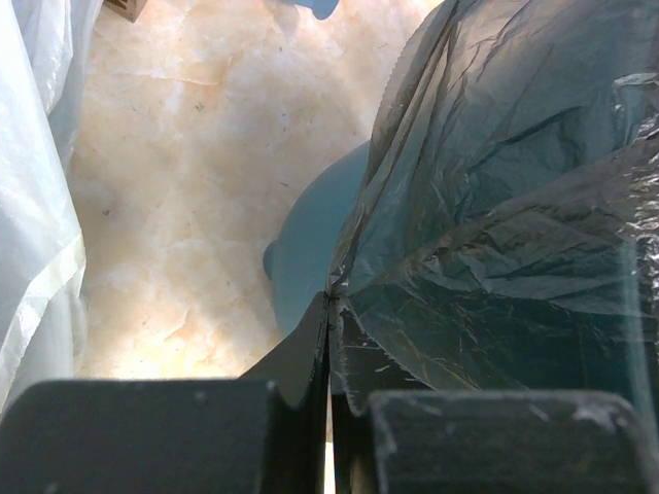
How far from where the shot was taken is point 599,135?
9.7 cm

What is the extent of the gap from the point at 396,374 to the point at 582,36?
89mm

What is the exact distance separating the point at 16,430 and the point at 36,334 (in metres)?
0.164

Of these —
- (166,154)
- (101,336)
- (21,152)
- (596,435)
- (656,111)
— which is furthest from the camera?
(166,154)

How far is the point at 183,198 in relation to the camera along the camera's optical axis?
0.316 m

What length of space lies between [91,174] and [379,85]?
0.253m

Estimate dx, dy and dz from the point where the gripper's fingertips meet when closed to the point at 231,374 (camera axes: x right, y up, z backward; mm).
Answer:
(-72, -73, -173)

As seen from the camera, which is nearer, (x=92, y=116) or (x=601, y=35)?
(x=601, y=35)

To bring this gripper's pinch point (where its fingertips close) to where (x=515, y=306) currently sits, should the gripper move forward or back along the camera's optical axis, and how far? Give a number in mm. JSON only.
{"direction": "back", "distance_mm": 46}

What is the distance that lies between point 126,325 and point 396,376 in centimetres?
25.5

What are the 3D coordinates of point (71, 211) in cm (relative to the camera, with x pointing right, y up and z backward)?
(-8.8, 1.2, -15.2)

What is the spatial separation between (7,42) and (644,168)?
167mm

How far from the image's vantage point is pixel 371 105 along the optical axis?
0.399 meters

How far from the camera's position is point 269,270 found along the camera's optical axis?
1.105ft

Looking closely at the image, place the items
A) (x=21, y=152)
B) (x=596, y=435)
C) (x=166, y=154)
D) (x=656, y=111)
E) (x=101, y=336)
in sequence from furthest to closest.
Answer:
(x=166, y=154)
(x=101, y=336)
(x=21, y=152)
(x=656, y=111)
(x=596, y=435)

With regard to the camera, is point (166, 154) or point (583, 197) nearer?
point (583, 197)

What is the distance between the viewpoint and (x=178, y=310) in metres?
0.308

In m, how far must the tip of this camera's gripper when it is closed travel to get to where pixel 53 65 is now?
0.130

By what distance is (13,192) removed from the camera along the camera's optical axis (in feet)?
0.481

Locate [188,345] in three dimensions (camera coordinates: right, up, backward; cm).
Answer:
(-9.8, -6.9, -31.0)

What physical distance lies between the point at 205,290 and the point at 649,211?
27.8cm

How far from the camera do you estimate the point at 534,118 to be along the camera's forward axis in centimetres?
10.6

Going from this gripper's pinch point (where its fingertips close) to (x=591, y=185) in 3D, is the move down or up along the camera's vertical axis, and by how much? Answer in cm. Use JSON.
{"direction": "up", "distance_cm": 3.3}

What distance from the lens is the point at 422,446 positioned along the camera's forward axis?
0.031 meters

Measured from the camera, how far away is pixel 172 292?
1.007 feet

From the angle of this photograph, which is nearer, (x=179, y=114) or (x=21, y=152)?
(x=21, y=152)

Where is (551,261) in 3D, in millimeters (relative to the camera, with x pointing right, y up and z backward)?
(50, -3, -99)
